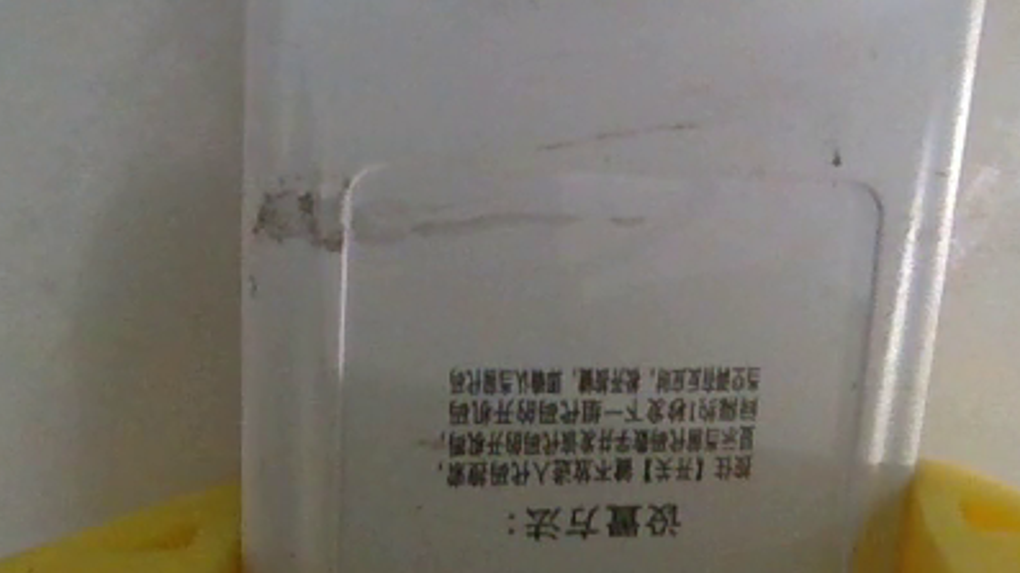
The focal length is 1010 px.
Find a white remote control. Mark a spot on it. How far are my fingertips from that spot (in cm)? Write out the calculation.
Where the fingertips would meet: pixel (573, 531), depth: about 9.4 cm
White remote control: pixel (607, 55), depth: about 7.0 cm
Ahead = object depth - fingertip depth = 7.0 - 9.4 = -2.4 cm
Right of the fingertips: about 0.2 cm
Down from the fingertips: about -4.2 cm
Straight-line distance = sqrt(ahead^2 + right^2 + down^2) = sqrt((-2.4)^2 + 0.2^2 + (-4.2)^2) = 4.8 cm
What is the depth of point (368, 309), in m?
0.07
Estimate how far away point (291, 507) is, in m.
0.07
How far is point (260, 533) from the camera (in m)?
0.07
